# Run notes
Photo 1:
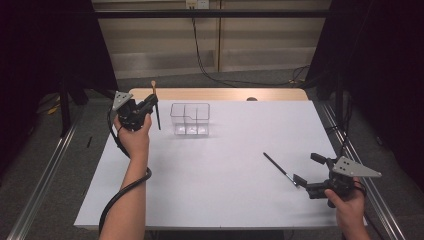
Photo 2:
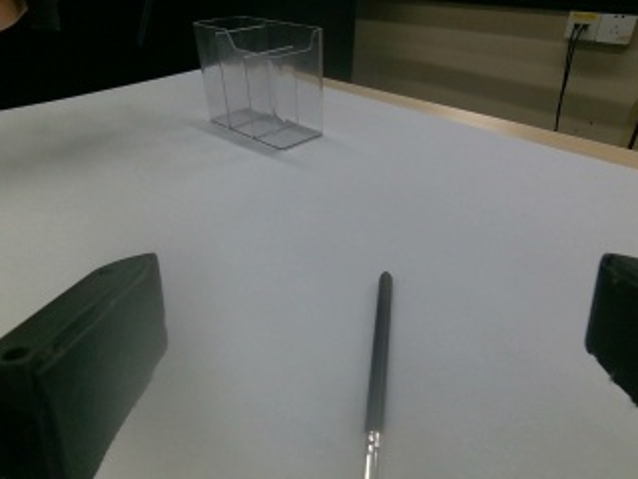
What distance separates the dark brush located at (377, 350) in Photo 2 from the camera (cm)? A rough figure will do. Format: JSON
{"estimate_cm": 20}
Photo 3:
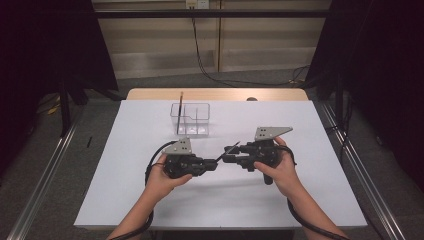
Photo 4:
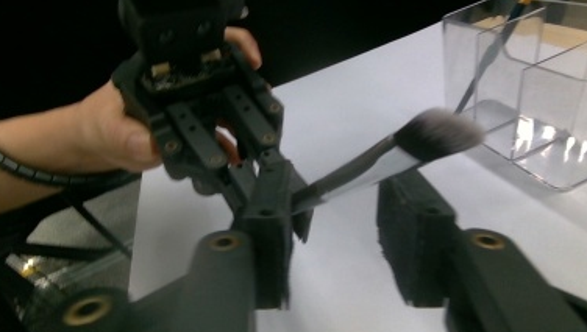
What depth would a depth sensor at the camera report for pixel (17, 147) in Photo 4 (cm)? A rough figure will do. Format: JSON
{"estimate_cm": 24}
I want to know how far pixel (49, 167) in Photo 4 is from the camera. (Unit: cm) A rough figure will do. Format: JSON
{"estimate_cm": 24}
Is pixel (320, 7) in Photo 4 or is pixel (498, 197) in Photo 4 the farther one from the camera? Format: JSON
{"estimate": "pixel (320, 7) in Photo 4"}
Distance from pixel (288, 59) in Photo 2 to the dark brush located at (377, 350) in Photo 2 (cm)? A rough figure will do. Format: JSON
{"estimate_cm": 28}
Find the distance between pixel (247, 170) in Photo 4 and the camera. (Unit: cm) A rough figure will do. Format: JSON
{"estimate_cm": 15}
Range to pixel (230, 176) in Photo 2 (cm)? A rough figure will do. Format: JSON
{"estimate_cm": 37}
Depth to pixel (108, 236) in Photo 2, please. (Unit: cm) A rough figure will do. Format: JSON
{"estimate_cm": 30}
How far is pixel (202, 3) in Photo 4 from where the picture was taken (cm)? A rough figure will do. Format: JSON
{"estimate_cm": 16}
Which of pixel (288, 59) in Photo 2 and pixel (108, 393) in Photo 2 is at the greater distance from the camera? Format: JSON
{"estimate": "pixel (288, 59) in Photo 2"}
